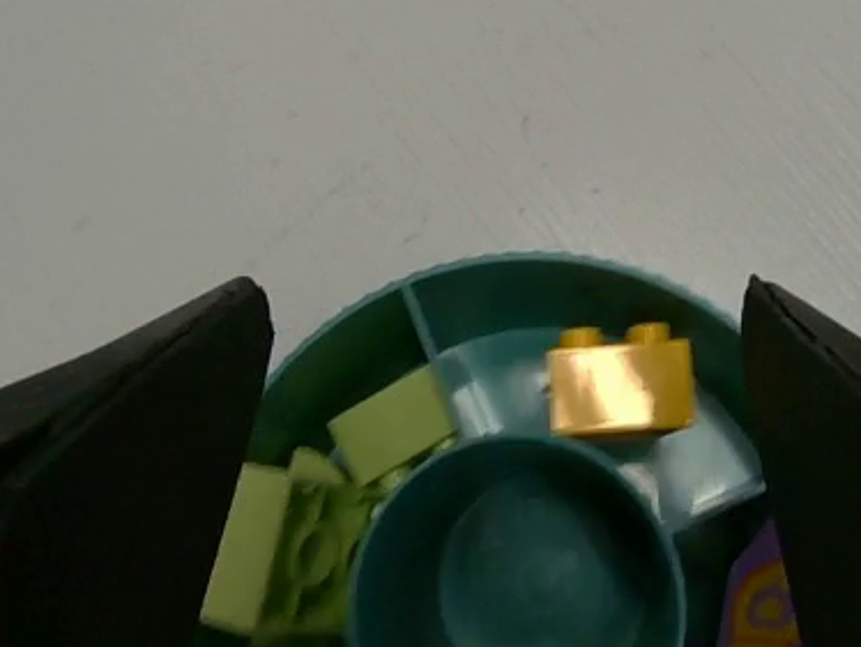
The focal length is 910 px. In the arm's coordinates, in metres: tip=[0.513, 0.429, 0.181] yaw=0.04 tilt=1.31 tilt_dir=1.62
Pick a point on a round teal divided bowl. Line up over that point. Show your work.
Round teal divided bowl: at (519, 585)
Going straight down, the gripper lands at: (531, 408)
Error right in the picture ≈ -0.001 m
Error up in the picture ≈ -0.042 m
Picture right, in the arm's axes = (cos(yaw), sin(yaw)) = (cos(0.04), sin(0.04)) = (0.999, 0.040)
Picture up, in the arm's axes = (-sin(yaw), cos(yaw)) = (-0.040, 0.999)
Move = error right * picture right + error up * picture up = -0.001 * (0.999, 0.040) + (-0.042) * (-0.040, 0.999) = (0.001, -0.042) m
New position = tip + move = (0.513, 0.429) + (0.001, -0.042) = (0.514, 0.387) m
Distance to move = sqrt(0.001^2 + (-0.042)^2) = 0.042 m
Lined up to begin with (within 0.02 m)? 0.042 >= 0.02, so no
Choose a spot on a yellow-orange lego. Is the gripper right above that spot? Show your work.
Yellow-orange lego: at (629, 385)
Going straight down, the gripper lands at: (531, 408)
Error right in the picture ≈ 0.024 m
Error up in the picture ≈ -0.002 m
Picture right, in the arm's axes = (cos(yaw), sin(yaw)) = (cos(0.04), sin(0.04)) = (0.999, 0.040)
Picture up, in the arm's axes = (-sin(yaw), cos(yaw)) = (-0.040, 0.999)
Move = error right * picture right + error up * picture up = 0.024 * (0.999, 0.040) + (-0.002) * (-0.040, 0.999) = (0.024, -0.001) m
New position = tip + move = (0.513, 0.429) + (0.024, -0.001) = (0.537, 0.428) m
Distance to move = sqrt(0.024^2 + (-0.001)^2) = 0.024 m
Lined up (within 0.02 m)? 0.024 >= 0.02, so no
